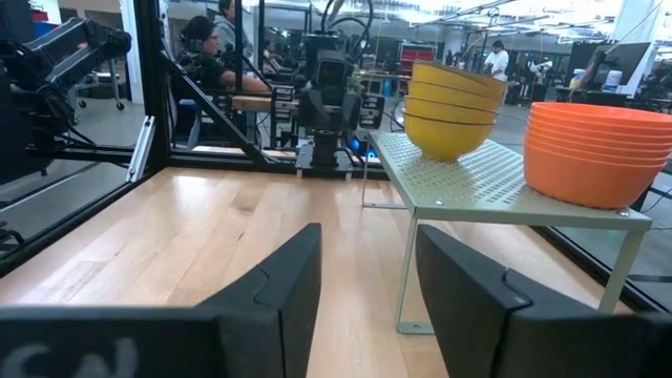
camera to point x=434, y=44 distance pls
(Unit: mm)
3632 millimeters.
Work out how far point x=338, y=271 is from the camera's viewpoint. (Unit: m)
Somewhere near 0.433 meters.
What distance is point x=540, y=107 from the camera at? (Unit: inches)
About 14.1 inches.
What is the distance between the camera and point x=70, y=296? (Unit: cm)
I'd estimate 35.1 centimeters.
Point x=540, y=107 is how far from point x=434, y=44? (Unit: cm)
That's roughly 369.0 centimeters.
